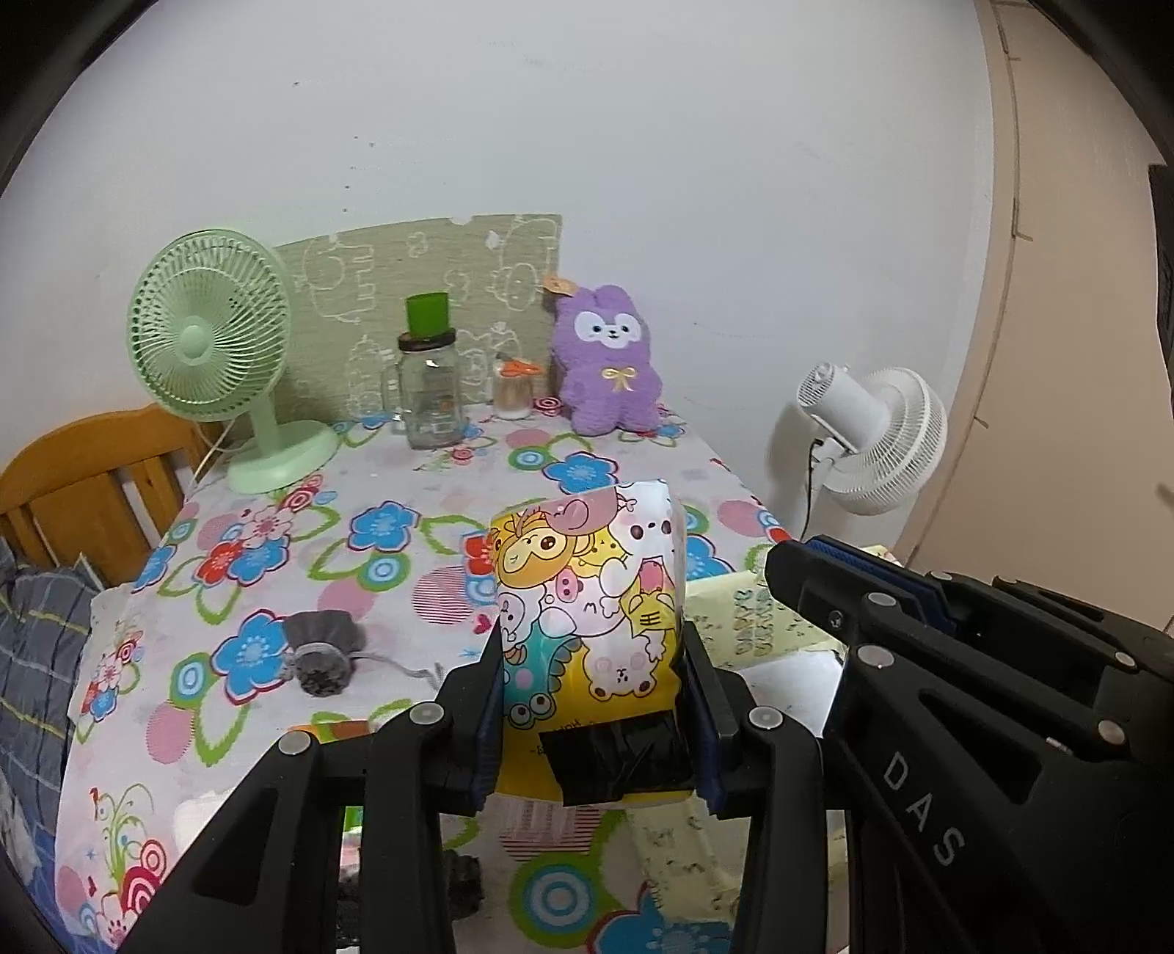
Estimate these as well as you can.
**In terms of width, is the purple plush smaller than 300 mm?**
Yep

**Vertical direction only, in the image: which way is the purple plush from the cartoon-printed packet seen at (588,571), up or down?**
Up

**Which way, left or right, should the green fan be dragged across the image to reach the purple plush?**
Right

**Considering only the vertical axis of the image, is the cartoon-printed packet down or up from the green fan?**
Down

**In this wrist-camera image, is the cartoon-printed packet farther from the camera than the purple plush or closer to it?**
Closer

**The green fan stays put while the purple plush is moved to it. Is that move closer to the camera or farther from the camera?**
Closer

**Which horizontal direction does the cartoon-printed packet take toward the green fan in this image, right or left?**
Left

